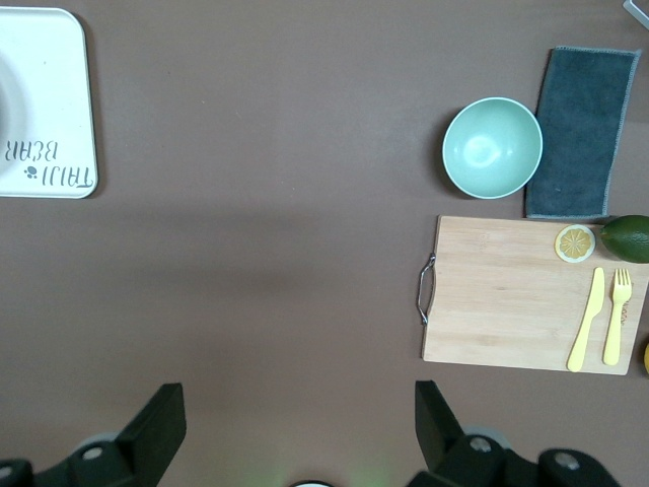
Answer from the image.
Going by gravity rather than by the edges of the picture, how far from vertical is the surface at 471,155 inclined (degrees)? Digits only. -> 86
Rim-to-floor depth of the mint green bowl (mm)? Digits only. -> 36
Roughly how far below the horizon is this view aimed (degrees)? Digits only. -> 78
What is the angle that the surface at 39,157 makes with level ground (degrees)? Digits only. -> 1
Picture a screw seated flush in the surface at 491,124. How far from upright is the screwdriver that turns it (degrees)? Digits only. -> 23
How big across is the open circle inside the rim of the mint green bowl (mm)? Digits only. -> 121
